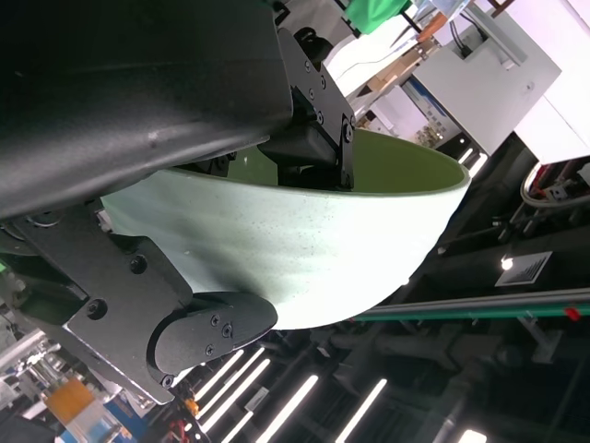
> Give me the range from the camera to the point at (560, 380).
approximately 302.0 cm
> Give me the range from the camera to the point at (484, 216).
approximately 511.9 cm
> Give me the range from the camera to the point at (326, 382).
approximately 511.7 cm
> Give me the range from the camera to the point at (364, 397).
approximately 430.3 cm
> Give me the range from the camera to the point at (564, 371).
approximately 304.2 cm
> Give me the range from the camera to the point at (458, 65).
approximately 113.0 cm
